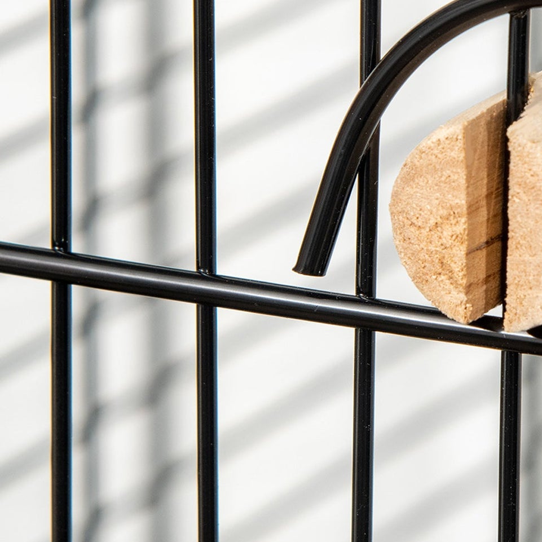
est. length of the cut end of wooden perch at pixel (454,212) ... 17 millimeters.
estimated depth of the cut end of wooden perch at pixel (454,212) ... 170 millimeters.
